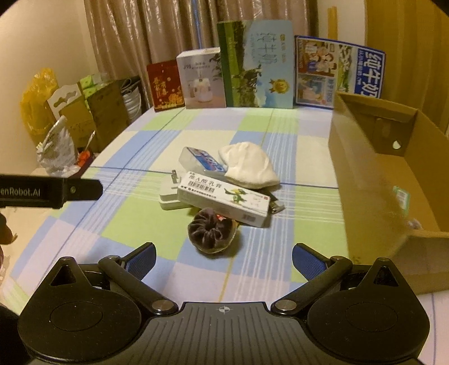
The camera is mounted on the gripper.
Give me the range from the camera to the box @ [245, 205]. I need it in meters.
Approximately 0.280 m
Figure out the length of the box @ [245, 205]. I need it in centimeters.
Approximately 12.7 cm
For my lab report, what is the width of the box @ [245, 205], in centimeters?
Approximately 4.6 cm
